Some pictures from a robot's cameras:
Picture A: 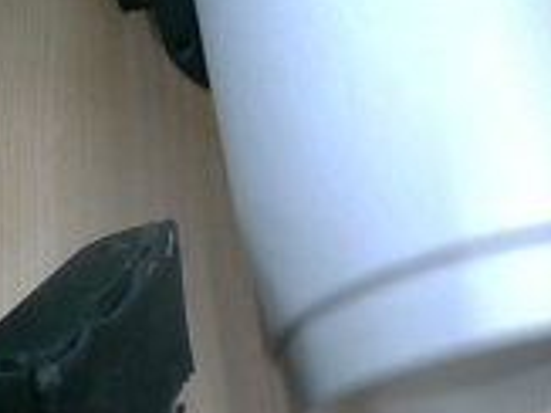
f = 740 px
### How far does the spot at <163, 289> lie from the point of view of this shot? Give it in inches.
3.5 in.

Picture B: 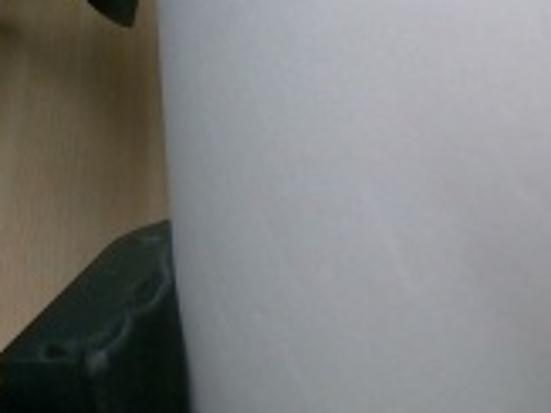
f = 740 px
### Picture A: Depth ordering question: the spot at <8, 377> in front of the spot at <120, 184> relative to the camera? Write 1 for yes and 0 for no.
1

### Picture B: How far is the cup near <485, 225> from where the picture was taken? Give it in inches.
2.4 in.

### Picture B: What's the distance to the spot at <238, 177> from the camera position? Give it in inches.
2.8 in.

